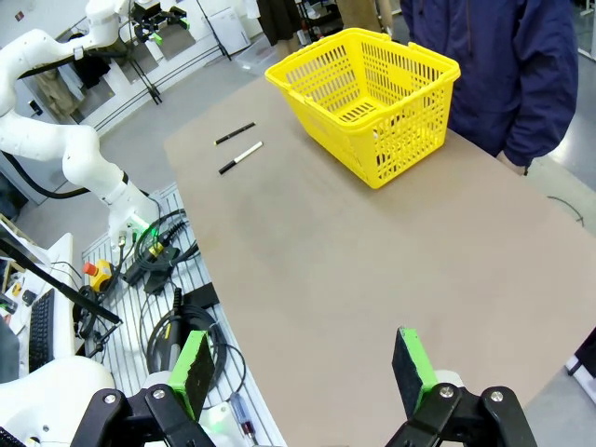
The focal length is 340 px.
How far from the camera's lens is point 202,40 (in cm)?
370.9

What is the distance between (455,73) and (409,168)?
212mm

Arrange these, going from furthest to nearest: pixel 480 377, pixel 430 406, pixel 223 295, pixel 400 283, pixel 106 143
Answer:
1. pixel 106 143
2. pixel 223 295
3. pixel 400 283
4. pixel 480 377
5. pixel 430 406

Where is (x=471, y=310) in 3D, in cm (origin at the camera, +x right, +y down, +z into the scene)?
(25.7, 11.5, 44.5)

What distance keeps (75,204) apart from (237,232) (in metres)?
3.29

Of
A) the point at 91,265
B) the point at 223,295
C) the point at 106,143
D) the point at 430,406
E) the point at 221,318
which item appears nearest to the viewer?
the point at 430,406

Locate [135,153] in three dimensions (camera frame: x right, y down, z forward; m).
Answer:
(-1.677, -0.824, 3.163)

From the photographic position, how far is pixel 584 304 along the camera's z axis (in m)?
0.37

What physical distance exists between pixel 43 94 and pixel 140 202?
3.52 meters

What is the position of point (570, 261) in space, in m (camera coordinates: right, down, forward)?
(0.440, 0.046, 0.416)

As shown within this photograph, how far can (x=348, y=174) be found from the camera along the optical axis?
68.7cm

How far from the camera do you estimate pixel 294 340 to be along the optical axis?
1.696ft

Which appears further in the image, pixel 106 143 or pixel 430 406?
pixel 106 143

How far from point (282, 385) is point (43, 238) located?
3723 millimetres

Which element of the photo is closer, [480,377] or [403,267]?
[480,377]

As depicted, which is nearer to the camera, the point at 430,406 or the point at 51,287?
the point at 430,406

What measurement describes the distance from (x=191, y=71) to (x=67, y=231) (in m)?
2.52

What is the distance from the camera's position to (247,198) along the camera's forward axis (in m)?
0.75

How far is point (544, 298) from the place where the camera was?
40.7 centimetres

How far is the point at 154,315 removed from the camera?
0.84 meters

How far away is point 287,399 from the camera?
463mm

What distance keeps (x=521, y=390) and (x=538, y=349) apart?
0.06m

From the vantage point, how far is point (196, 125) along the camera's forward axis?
1.06m
